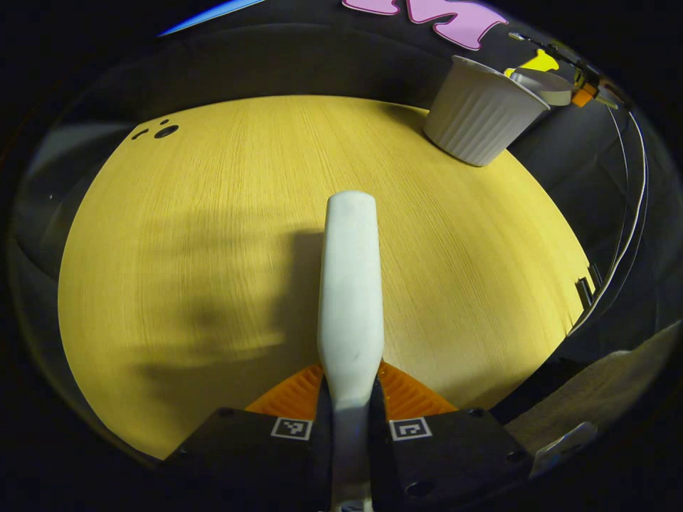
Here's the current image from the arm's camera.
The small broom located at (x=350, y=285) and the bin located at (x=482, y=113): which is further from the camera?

the bin

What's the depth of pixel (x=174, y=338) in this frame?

14 centimeters

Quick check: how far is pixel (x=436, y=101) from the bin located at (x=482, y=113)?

10 centimeters

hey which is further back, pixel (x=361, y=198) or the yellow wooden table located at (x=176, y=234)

the yellow wooden table located at (x=176, y=234)

